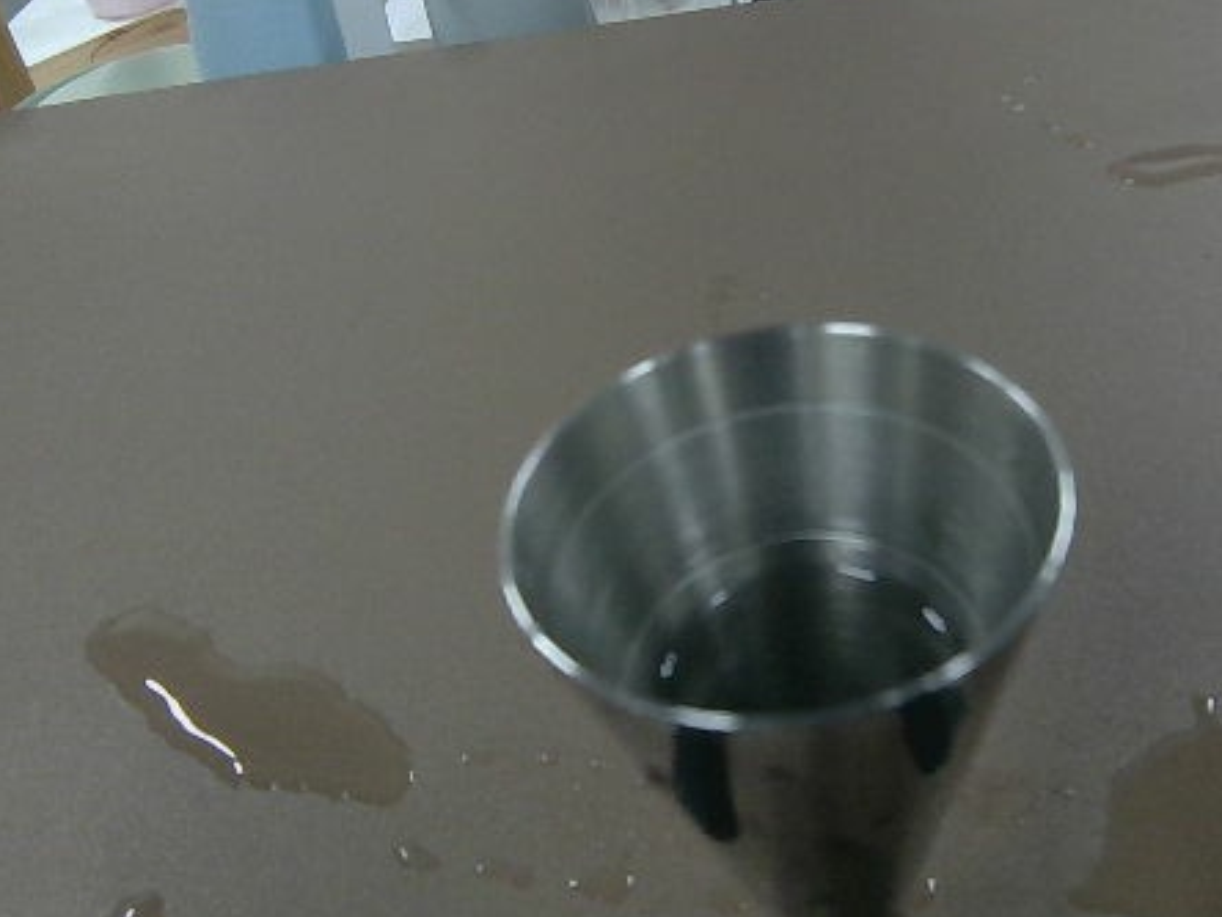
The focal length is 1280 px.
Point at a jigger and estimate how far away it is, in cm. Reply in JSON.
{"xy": [791, 546], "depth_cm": 13.4}
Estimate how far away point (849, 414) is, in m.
0.128
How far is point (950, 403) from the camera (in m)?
0.121
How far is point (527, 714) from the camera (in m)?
0.236
